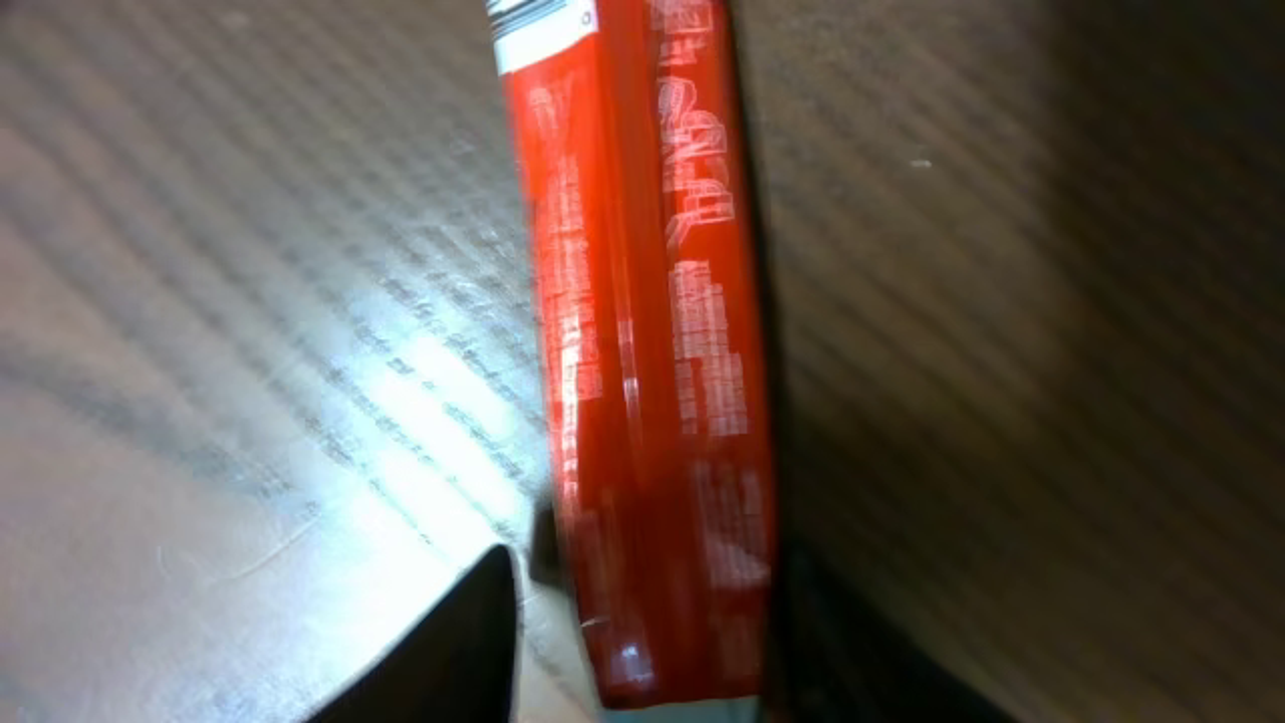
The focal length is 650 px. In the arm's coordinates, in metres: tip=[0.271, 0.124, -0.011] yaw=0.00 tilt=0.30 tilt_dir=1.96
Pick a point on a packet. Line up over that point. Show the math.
Packet: pixel (617, 67)
Where the gripper would land: (635, 597)
Offset right in the picture ≈ -0.002 m
Offset up in the picture ≈ 0.072 m
Picture right, in the arm's axes = (cos(yaw), sin(yaw)) = (cos(0.00), sin(0.00)) = (1.000, 0.000)
Picture up, in the arm's axes = (-sin(yaw), cos(yaw)) = (0.000, 1.000)
Move = offset right × picture right + offset up × picture up = -0.002 × (1.000, 0.000) + 0.072 × (0.000, 1.000) = (-0.002, 0.072) m
Goal = tip + move = (0.271, 0.124) + (-0.002, 0.072) = (0.269, 0.196) m
Length of the move = √((-0.002)² + 0.072²) = 0.072 m
Lined up before moving (within 0.02 m)? 0.072 ≥ 0.02, so no
